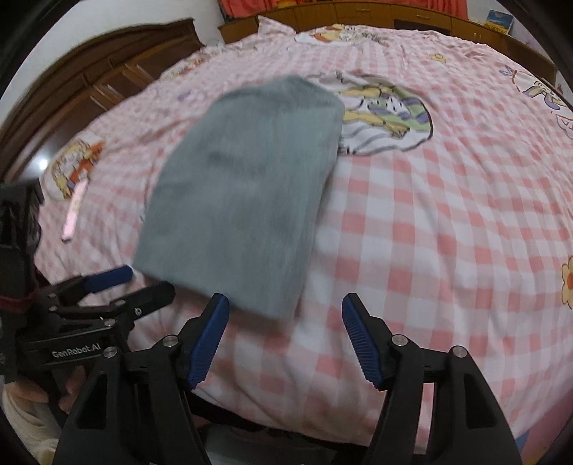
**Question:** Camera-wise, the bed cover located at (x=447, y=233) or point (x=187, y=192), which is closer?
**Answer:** The bed cover located at (x=447, y=233)

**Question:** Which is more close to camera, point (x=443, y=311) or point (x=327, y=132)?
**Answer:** Point (x=443, y=311)

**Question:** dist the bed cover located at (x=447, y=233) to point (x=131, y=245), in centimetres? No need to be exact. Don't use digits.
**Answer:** Thirty-two centimetres

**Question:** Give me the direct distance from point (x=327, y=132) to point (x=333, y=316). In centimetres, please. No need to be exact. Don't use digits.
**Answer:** Fourteen centimetres

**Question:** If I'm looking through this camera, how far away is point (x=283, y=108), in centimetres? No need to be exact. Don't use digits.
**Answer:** Seventeen centimetres

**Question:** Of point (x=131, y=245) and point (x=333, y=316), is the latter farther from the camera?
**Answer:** No

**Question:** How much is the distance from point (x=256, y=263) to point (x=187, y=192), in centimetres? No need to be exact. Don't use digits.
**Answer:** Nine centimetres

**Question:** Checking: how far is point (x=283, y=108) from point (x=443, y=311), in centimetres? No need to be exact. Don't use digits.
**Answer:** Twenty-one centimetres

